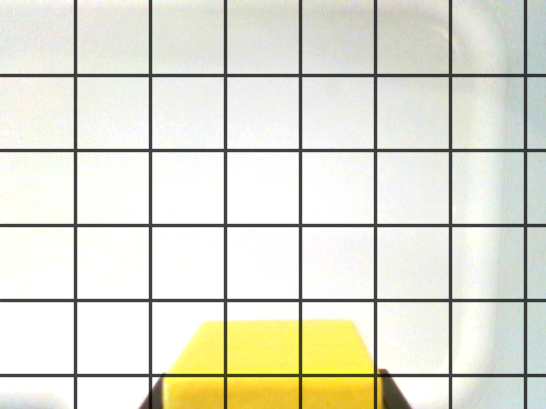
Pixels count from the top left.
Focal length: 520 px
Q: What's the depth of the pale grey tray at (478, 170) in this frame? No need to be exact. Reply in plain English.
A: From the viewpoint of this photo, the pale grey tray at (478, 170) is 18 inches away.
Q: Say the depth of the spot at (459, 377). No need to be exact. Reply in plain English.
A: The spot at (459, 377) appears at a camera distance of 19 inches.
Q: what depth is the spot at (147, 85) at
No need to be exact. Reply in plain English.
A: The estimated depth of the spot at (147, 85) from the camera is 19 inches.
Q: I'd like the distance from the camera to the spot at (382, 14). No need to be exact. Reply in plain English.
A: From the viewpoint of this photo, the spot at (382, 14) is 18 inches away.
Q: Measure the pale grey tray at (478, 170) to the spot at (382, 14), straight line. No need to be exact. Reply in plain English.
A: The straight-line distance between the pale grey tray at (478, 170) and the spot at (382, 14) is 6 inches.
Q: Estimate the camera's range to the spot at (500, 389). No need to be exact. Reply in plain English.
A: Seen from the camera, the spot at (500, 389) lies at a depth of 19 inches.
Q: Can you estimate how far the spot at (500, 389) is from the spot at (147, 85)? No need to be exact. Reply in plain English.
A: The straight-line distance between the spot at (147, 85) and the spot at (500, 389) is 17 inches.
